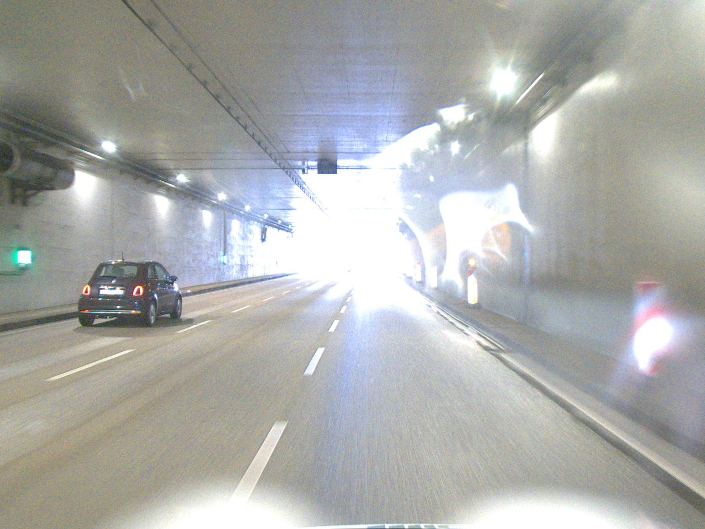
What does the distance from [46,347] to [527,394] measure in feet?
26.8

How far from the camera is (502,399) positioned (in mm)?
8003

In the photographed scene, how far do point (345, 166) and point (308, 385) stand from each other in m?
20.6

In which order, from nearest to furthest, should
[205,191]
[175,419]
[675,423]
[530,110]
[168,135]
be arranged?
1. [675,423]
2. [175,419]
3. [530,110]
4. [168,135]
5. [205,191]

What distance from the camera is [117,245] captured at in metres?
25.5

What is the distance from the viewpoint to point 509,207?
18.3 meters

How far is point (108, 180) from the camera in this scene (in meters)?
24.6

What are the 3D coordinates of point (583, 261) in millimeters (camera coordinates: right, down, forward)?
(3923, -51, 11911)

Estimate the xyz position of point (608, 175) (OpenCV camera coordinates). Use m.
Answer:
(3.87, -1.28, 10.59)

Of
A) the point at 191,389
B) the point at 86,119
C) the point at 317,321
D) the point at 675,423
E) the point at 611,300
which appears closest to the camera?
the point at 675,423

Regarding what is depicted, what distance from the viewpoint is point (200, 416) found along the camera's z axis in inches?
277

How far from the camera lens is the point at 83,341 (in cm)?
1304

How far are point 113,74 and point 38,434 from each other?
10244 mm

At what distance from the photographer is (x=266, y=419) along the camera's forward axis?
22.5ft

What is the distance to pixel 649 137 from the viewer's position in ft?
29.6

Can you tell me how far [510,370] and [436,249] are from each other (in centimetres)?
2791

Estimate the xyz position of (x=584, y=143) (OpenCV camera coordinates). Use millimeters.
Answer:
(3892, -1929, 11750)

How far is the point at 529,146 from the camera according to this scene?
1569cm

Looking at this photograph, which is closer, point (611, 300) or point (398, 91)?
point (611, 300)

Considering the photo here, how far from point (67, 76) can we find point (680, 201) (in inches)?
483

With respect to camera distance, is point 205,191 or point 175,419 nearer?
point 175,419

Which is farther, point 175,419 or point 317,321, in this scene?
point 317,321

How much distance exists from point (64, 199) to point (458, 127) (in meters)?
11.6
